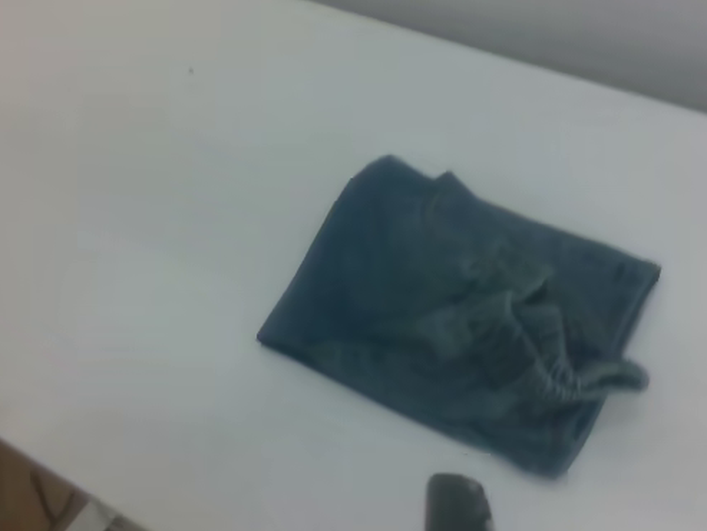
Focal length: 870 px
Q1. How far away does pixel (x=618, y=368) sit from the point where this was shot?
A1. 604 millimetres

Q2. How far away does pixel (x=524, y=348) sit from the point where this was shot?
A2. 599 millimetres

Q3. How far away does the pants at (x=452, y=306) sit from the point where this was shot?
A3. 658 millimetres

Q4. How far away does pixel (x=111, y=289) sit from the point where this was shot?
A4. 773 millimetres

